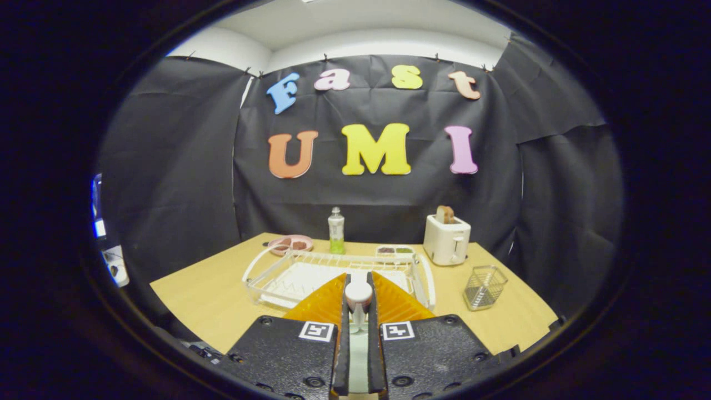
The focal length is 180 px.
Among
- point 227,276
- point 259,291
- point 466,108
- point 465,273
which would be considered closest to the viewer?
point 259,291

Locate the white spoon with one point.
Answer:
[359, 297]

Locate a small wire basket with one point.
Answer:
[485,286]

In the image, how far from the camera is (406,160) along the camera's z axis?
874mm

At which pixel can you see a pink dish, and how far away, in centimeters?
(308, 243), 77.2 centimeters

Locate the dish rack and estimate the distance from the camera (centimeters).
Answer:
(288, 275), 46.6 centimeters

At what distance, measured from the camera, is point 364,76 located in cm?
82.9

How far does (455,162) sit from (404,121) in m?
0.38

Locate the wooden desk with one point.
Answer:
(211, 300)

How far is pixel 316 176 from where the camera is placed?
2.979ft

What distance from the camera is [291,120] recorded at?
0.89 m

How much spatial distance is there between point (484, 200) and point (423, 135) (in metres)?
0.54

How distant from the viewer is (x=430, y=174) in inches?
33.79

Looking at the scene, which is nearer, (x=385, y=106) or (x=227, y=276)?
(x=227, y=276)

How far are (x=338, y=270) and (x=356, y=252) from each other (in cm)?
21.3

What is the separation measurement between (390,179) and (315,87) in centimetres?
82.0

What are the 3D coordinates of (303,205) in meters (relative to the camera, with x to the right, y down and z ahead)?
(-0.308, 0.002, 0.922)

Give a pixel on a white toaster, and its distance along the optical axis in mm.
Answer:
[446, 240], 545 mm

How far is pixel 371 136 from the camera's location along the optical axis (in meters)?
0.88

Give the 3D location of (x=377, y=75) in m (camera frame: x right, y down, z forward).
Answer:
(0.104, -0.921, 0.821)

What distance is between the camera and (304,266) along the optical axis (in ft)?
1.74

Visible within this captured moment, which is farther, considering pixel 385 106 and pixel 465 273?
pixel 385 106

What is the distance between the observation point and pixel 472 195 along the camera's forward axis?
33.10 inches
